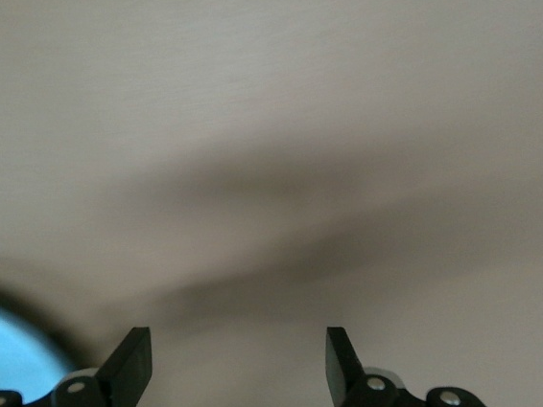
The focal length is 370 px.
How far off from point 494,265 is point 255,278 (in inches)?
5.40

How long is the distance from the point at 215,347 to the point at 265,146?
4.76 inches

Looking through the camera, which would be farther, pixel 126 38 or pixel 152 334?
pixel 152 334

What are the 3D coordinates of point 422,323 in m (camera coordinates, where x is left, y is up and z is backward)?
(-0.089, -0.071, -0.221)

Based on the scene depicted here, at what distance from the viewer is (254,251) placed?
20.6 centimetres

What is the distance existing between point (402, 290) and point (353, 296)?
0.028 m

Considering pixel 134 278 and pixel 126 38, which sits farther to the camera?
pixel 134 278

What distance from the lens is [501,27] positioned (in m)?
0.186

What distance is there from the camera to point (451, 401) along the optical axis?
100mm

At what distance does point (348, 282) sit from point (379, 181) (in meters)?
0.060

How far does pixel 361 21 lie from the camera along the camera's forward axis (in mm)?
182

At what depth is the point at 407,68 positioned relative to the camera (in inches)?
7.42

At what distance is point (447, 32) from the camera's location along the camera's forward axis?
0.609 feet

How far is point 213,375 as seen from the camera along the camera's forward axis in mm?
222

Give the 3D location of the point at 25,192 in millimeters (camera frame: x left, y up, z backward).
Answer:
(131, 6, -192)

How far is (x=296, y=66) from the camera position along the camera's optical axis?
7.31 inches

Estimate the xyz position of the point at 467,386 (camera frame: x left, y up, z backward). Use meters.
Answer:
(-0.121, -0.113, -0.232)

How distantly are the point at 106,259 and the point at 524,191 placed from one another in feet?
0.764

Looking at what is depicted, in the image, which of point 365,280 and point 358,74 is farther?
point 365,280

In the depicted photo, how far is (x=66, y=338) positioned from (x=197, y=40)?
181 mm

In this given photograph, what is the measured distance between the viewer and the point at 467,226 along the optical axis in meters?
0.209
